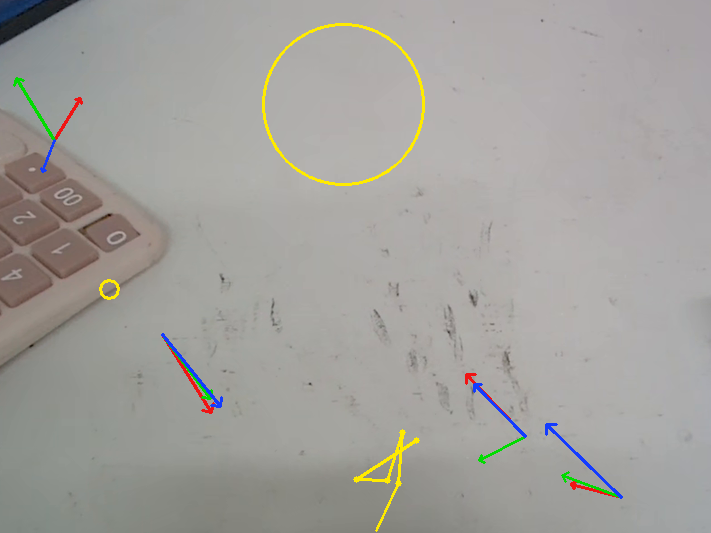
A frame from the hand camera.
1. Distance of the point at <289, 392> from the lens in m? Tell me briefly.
Maybe 0.204 meters.
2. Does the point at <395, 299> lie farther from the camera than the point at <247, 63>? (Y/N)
N.
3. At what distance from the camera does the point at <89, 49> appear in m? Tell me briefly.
Approximately 0.338 meters.
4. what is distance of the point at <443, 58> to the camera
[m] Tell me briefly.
The point at <443, 58> sits about 0.330 meters away.
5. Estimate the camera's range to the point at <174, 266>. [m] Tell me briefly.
It's 0.241 meters away.
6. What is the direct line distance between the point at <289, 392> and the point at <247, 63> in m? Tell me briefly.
0.188 meters or so.
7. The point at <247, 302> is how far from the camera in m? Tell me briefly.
Its depth is about 0.229 meters.
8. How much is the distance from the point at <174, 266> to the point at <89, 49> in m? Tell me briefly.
Straight line: 0.157 meters.
